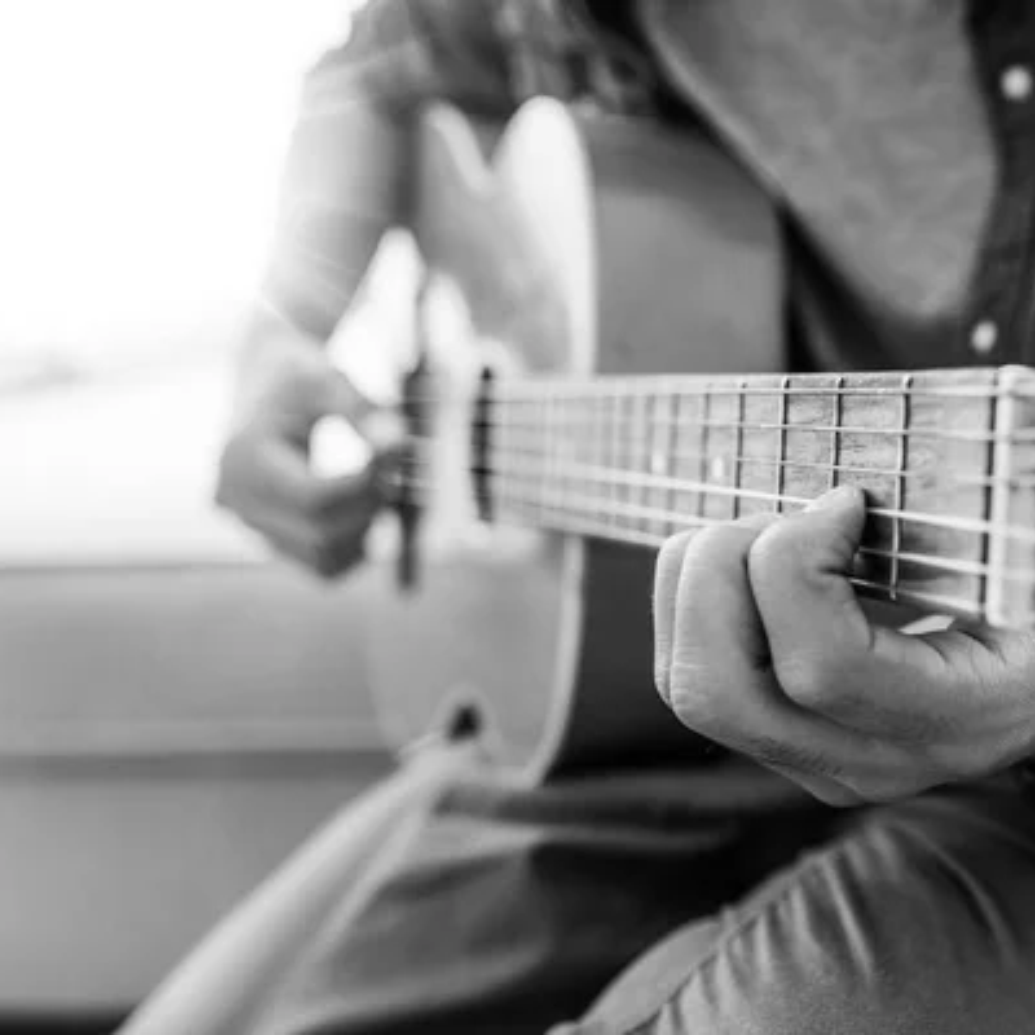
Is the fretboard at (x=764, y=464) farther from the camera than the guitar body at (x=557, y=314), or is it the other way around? guitar body
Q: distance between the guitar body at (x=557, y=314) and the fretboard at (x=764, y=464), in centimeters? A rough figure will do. 30
